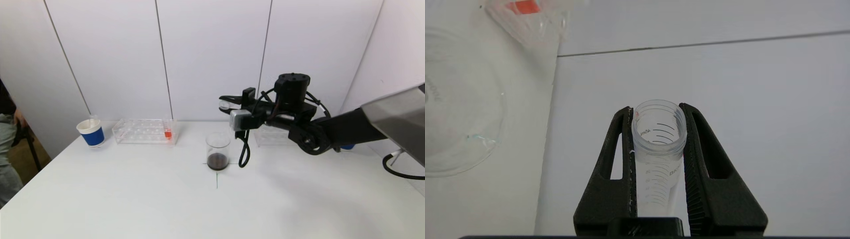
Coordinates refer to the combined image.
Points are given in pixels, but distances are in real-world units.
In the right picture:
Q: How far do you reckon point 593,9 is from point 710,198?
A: 0.481m
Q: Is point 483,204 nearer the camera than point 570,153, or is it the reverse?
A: Point 483,204
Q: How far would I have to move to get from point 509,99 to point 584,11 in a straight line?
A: 0.276m
